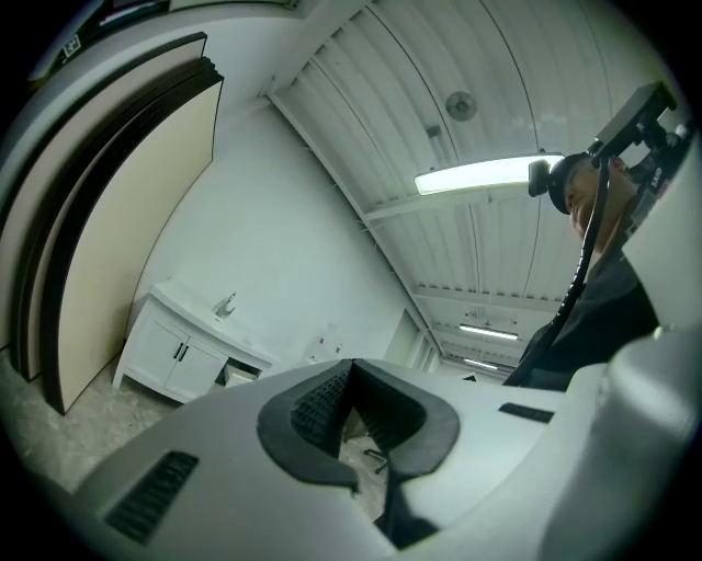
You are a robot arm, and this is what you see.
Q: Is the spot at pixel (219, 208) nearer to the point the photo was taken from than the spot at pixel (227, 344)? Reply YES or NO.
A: NO
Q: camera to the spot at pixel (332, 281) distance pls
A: 2.19 metres
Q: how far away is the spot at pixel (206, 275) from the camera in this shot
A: 1.19 metres
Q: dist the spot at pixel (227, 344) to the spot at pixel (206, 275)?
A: 0.69 metres
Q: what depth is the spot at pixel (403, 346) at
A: 3.89 metres
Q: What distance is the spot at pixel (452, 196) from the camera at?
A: 1.37 metres
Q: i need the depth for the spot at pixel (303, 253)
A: 1.86 metres
